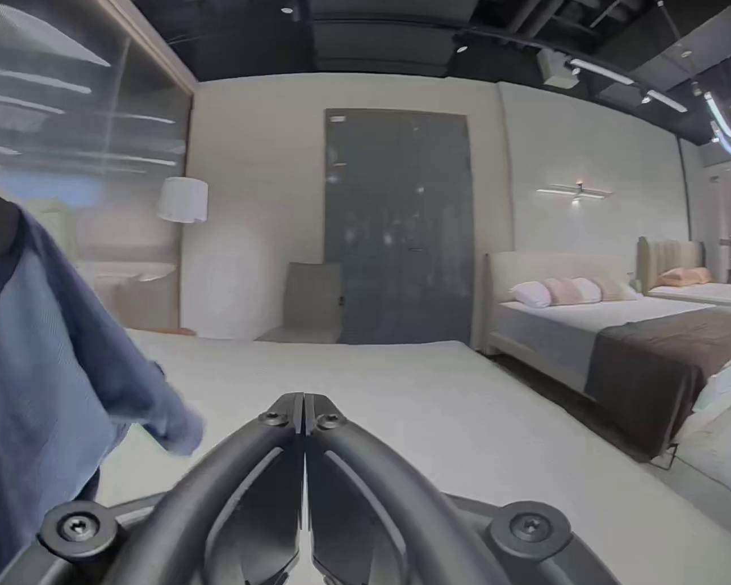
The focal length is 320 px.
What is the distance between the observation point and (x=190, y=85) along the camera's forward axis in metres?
2.43

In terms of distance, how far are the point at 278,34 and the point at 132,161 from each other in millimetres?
2147

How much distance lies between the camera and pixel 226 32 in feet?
8.32

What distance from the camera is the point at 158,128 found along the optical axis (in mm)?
2066

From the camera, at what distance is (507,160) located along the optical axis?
9.737ft

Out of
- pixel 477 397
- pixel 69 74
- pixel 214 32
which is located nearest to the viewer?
pixel 477 397

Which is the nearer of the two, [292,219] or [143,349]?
[143,349]

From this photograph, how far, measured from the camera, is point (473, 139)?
2.92 meters

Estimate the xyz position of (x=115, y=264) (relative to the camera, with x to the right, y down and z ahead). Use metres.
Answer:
(-1.669, -0.150, 1.720)

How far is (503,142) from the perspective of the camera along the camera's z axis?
9.673 ft

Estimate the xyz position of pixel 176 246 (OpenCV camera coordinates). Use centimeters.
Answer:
(-171.8, -39.6, 257.4)

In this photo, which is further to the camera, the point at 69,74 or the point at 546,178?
the point at 546,178

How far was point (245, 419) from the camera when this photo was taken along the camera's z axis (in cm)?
64.4

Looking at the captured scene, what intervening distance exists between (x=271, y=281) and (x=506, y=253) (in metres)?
2.19

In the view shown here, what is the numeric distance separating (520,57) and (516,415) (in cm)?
403.4

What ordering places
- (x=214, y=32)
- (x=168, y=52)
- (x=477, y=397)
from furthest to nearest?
(x=214, y=32) > (x=168, y=52) > (x=477, y=397)

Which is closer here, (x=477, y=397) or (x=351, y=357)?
(x=477, y=397)

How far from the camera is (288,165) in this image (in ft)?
9.03

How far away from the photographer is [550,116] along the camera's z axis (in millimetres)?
2952

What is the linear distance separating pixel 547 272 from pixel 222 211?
10.298 feet

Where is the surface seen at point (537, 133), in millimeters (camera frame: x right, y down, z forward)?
(1945, -1632, 2949)

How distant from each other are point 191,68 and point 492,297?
153.79 inches

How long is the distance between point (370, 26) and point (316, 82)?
2.844ft
